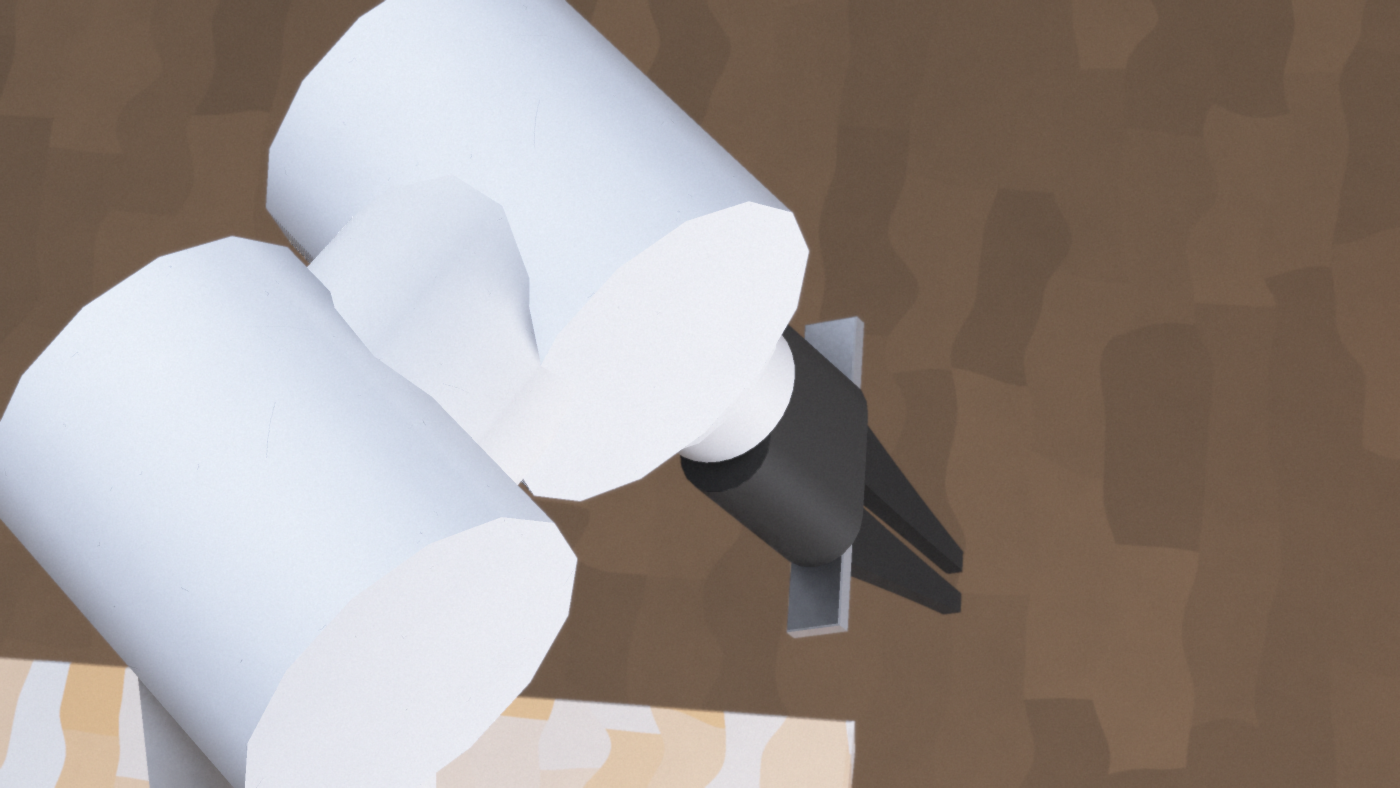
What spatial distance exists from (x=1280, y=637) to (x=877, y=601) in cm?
25.9

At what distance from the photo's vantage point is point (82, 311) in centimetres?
93.3

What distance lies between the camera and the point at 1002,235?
8.766 feet

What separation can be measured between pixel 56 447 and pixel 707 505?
1.64 meters

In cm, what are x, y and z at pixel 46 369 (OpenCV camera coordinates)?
(-15.7, -0.6, 93.3)

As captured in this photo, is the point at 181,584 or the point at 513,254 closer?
the point at 181,584

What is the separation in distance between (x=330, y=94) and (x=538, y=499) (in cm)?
155.7

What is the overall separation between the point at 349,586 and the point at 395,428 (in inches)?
1.92

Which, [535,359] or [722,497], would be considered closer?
[535,359]

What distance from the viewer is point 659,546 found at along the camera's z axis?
2.54 m

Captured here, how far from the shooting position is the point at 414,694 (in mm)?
935

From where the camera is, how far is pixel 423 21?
3.340ft

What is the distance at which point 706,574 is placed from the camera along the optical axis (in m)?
2.53

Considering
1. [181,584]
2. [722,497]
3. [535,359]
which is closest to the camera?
[181,584]

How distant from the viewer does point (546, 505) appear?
2564 millimetres

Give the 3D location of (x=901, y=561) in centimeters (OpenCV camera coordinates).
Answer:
(6.3, 5.2, 120.9)

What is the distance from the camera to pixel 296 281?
95.6cm

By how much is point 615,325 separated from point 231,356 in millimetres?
111

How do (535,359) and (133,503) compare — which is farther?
(535,359)

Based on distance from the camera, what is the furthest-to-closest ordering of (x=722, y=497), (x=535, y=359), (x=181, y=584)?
(x=722, y=497) → (x=535, y=359) → (x=181, y=584)

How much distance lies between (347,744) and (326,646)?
46mm

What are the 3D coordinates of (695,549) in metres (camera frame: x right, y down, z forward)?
(-0.003, 0.102, 2.540)

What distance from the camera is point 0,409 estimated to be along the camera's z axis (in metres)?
2.62
